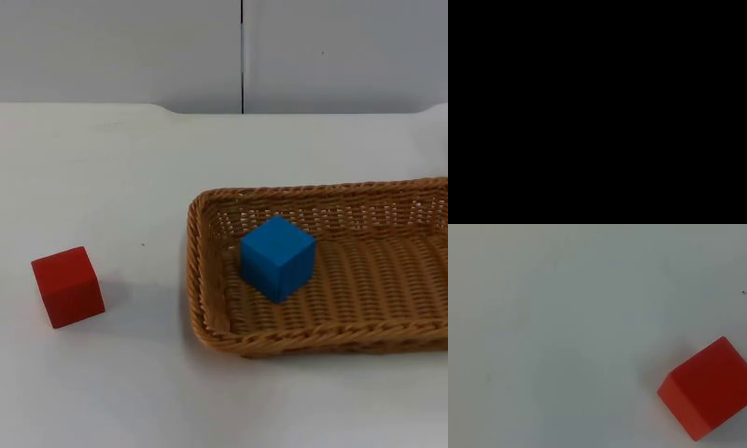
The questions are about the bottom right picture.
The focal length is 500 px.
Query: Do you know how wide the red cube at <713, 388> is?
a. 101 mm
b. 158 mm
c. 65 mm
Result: c.
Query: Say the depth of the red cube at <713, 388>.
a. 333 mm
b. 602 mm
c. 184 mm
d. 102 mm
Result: a.
